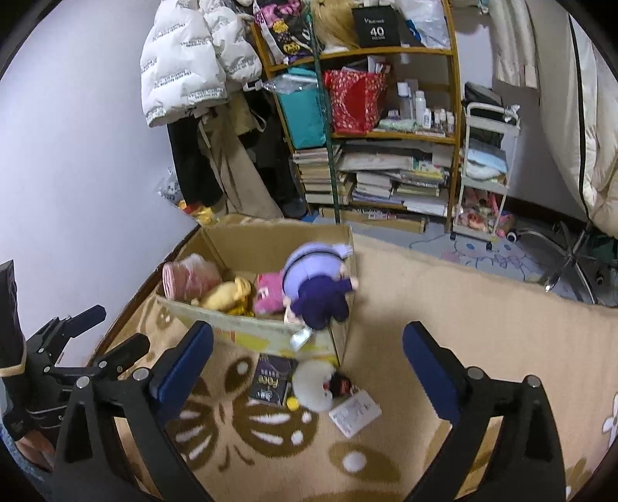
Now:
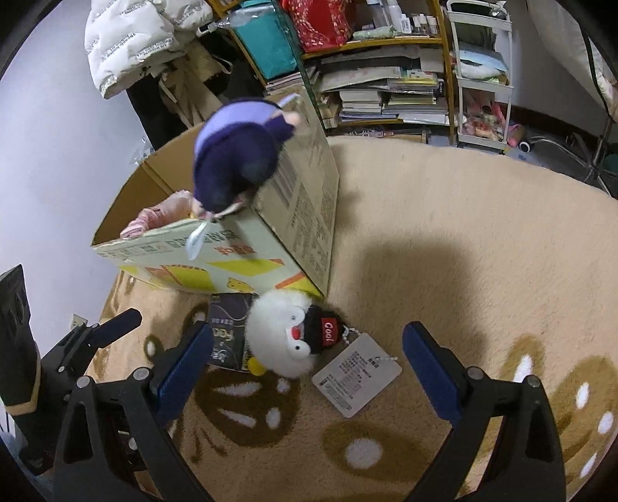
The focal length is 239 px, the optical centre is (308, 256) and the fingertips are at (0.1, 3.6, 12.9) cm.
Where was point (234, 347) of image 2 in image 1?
[278, 391]
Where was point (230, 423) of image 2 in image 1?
[260, 441]
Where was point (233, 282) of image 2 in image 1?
[284, 350]
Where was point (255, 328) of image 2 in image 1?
[299, 382]
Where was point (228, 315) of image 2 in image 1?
[275, 369]
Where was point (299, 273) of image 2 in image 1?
[333, 354]
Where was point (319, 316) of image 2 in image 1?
[339, 378]
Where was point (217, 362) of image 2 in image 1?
[262, 399]
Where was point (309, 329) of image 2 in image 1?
[333, 384]
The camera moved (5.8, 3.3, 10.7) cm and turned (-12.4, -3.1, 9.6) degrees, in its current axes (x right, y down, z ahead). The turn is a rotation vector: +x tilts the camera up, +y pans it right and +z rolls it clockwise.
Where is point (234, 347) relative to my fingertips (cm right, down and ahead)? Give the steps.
In image 1: (278, 391)
Lens distortion: too large to triangulate
Depth by eye ≈ 16.9 cm
Right of the camera ≈ -5.7 cm
Down from the camera ≈ 7.1 cm
Offset = (right, down, depth) − fingertips = (-5.7, 7.1, 16.9) − (0.1, 3.6, 12.9) = (-5.8, 3.5, 4.0) cm
Between the fingers? no
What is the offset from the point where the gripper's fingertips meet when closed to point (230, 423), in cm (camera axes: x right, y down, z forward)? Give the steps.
In image 1: (260, 441)
Lens distortion: too large to triangulate
Depth by eye ≈ 16.2 cm
Right of the camera ≈ -6.8 cm
Down from the camera ≈ 14.5 cm
Offset = (right, down, depth) − fingertips = (-6.8, 14.5, 16.2) − (0.1, 3.6, 12.9) = (-6.9, 10.9, 3.3) cm
Between the fingers? no
